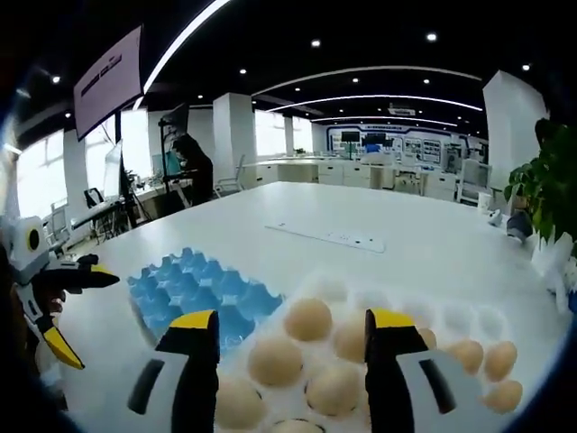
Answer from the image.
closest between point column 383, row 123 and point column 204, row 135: Point column 204, row 135.
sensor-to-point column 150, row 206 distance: 2.24 m.
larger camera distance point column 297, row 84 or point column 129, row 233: Point column 297, row 84.
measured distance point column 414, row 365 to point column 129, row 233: 0.79 m.
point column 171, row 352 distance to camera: 0.05 m.
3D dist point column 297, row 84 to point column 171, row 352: 5.29 m.
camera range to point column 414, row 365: 0.05 m.
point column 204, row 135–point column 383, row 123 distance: 5.91 m.
